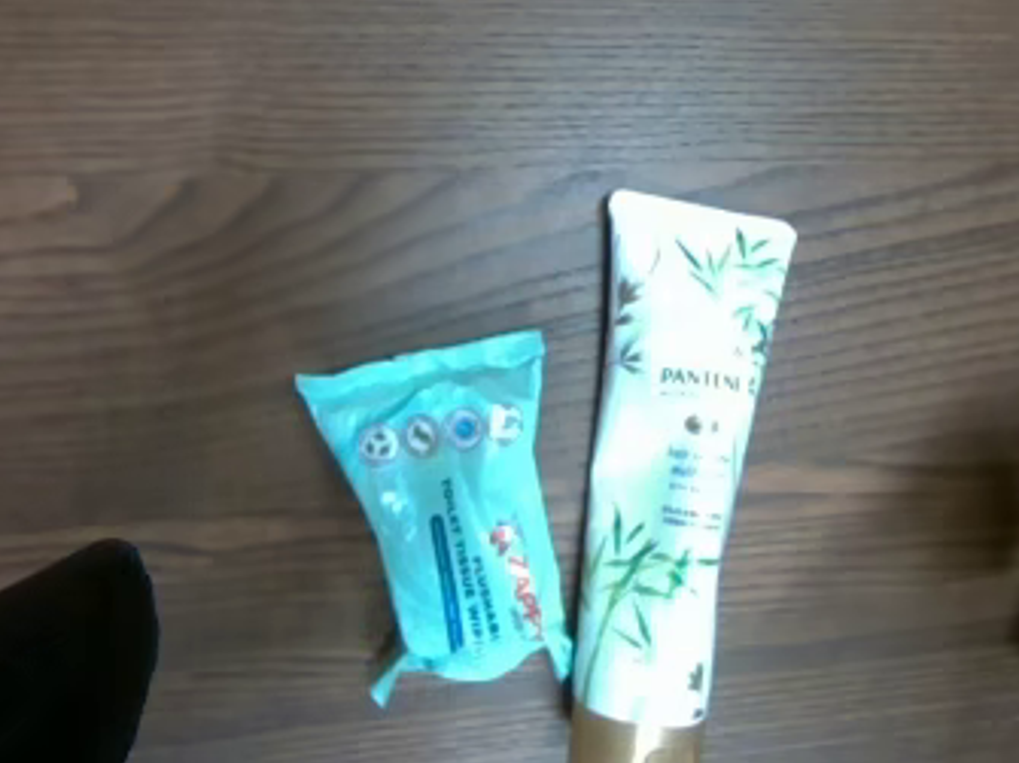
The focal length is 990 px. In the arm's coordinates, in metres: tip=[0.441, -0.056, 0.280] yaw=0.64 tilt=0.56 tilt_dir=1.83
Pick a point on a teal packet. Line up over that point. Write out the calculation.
Teal packet: pixel (424, 414)
Spot straight below the gripper: (481, 385)
Offset right in the image ≈ -0.020 m
Offset up in the image ≈ -0.010 m
Image right, in the arm's axes = (cos(yaw), sin(yaw)) = (cos(0.64), sin(0.64)) = (0.802, 0.597)
Image up, in the arm's axes = (-sin(yaw), cos(yaw)) = (-0.597, 0.802)
Move = offset right · image right + offset up · image up = -0.020 · (0.802, 0.597) + (-0.010) · (-0.597, 0.802) = (-0.010, -0.020) m
Goal = tip + move = (0.441, -0.056) + (-0.010, -0.020) = (0.431, -0.076) m
Length of the move = √((-0.010)² + (-0.020)²) = 0.022 m
Lined up to begin with (within 0.02 m)? 0.022 ≥ 0.02, so no
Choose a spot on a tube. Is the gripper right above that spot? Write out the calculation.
Tube: pixel (701, 256)
Spot straight below the gripper: (481, 385)
Offset right in the image ≈ 0.081 m
Offset up in the image ≈ 0.047 m
Image right, in the arm's axes = (cos(yaw), sin(yaw)) = (cos(0.64), sin(0.64)) = (0.802, 0.597)
Image up, in the arm's axes = (-sin(yaw), cos(yaw)) = (-0.597, 0.802)
Move = offset right · image right + offset up · image up = 0.081 · (0.802, 0.597) + 0.047 · (-0.597, 0.802) = (0.037, 0.086) m
Goal = tip + move = (0.441, -0.056) + (0.037, 0.086) = (0.478, 0.030) m
Length of the move = √(0.037² + 0.086²) = 0.094 m
Lined up (within 0.02 m)? 0.094 ≥ 0.02, so no
